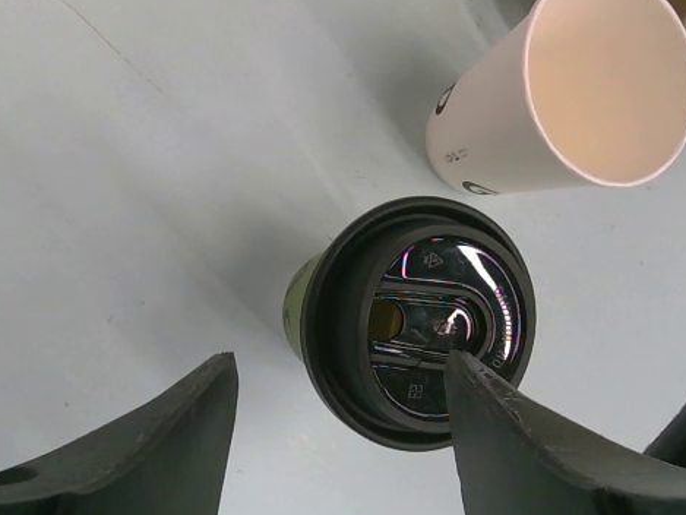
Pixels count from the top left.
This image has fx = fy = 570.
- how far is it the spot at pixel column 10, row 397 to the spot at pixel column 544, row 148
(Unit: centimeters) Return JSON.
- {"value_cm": 25.4}
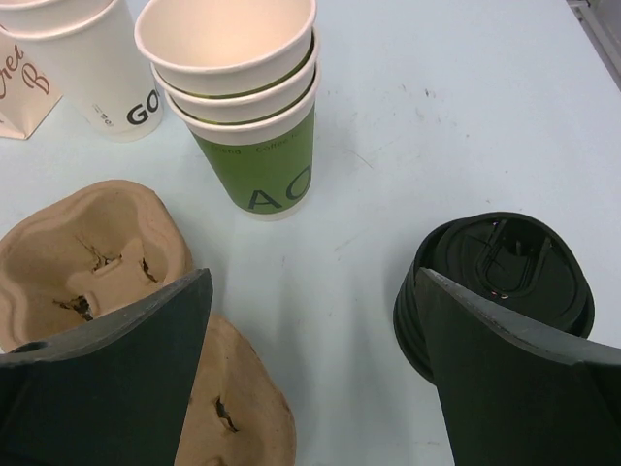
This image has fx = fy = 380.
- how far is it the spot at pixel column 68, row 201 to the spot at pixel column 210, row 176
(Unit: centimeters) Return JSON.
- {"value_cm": 10.7}
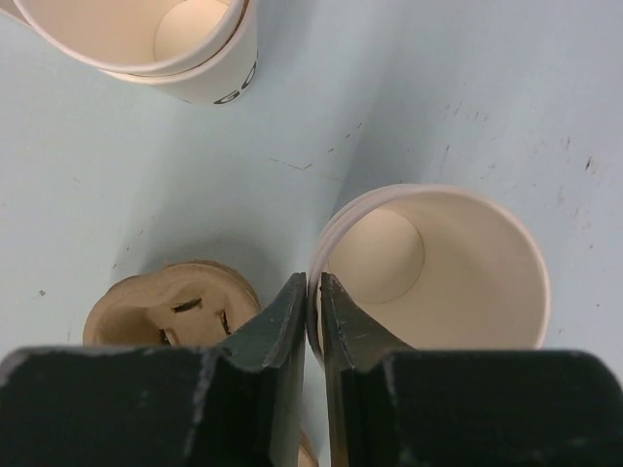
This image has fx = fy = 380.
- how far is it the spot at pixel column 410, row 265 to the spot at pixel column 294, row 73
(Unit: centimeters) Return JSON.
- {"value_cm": 14.9}
